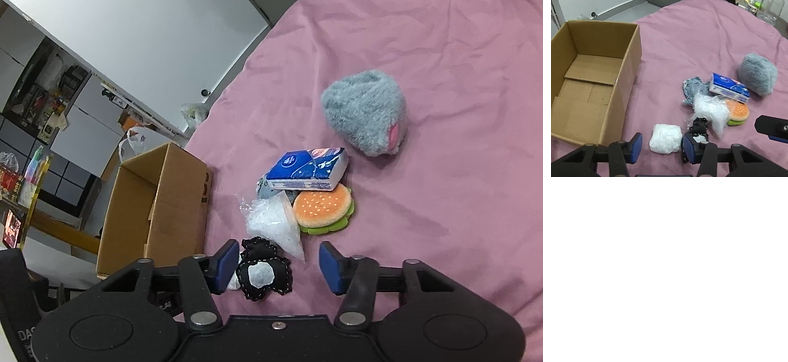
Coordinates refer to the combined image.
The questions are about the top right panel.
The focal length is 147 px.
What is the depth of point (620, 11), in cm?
122.9
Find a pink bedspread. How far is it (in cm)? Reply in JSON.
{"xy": [704, 35], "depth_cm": 35.1}
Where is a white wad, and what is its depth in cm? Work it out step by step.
Position in the image: (666, 141)
Edge pixels: (663, 154), (667, 124)
Apparent size = √((667 − 663)² + (154 − 124)²) = 30 px
True size ≈ 4.4 cm
Depth = focal length × true size / apparent size = 147 × 4.4 / 30 = 21.6 cm
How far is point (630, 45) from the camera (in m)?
0.189
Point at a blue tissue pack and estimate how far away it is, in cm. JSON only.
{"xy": [728, 86], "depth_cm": 22.5}
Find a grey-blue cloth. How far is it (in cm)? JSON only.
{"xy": [692, 86], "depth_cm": 25.9}
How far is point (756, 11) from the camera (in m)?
0.541
